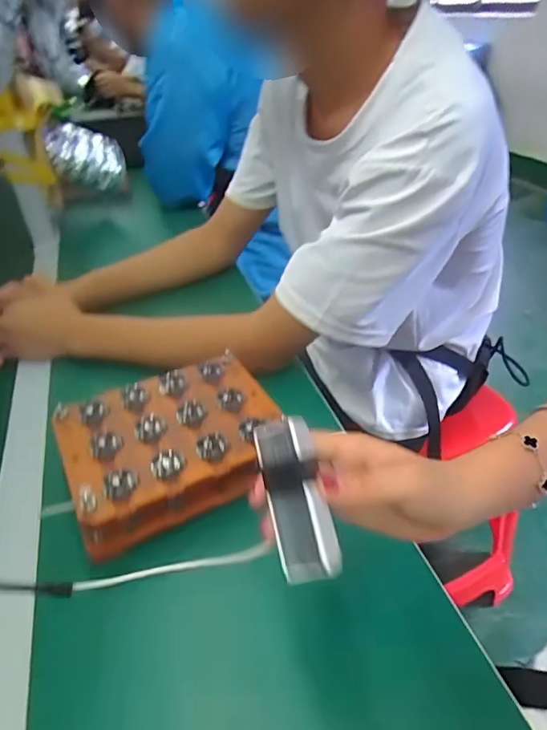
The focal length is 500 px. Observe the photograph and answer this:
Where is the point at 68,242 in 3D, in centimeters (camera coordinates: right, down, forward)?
(-39.6, -23.6, 97.4)

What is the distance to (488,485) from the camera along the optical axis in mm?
309

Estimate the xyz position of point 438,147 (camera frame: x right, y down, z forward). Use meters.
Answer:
(0.144, -0.190, 0.440)

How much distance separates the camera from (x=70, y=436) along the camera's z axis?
44.6 centimetres

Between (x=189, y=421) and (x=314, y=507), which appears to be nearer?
(x=314, y=507)

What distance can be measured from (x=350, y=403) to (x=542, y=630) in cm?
73.0

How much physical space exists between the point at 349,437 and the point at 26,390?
0.46 meters

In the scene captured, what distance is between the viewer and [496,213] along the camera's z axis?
56.5 cm

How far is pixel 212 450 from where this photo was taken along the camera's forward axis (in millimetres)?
429

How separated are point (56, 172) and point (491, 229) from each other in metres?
0.78

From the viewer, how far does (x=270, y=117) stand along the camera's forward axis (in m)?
0.68

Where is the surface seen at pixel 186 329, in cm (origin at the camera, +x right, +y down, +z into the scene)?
(-10.3, -4.2, 59.5)

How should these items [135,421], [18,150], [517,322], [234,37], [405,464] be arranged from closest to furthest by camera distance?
[405,464] → [135,421] → [234,37] → [18,150] → [517,322]

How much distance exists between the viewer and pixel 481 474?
30.9cm

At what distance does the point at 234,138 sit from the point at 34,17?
1092 millimetres

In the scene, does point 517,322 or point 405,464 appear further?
point 517,322

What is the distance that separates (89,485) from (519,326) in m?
1.87

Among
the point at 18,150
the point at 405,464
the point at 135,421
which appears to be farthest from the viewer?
the point at 18,150

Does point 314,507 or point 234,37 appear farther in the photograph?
point 234,37

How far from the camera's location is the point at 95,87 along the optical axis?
1.86 m

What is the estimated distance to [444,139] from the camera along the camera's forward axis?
1.433 ft

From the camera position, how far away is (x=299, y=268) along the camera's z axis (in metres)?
0.52

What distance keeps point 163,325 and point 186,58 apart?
52.2cm
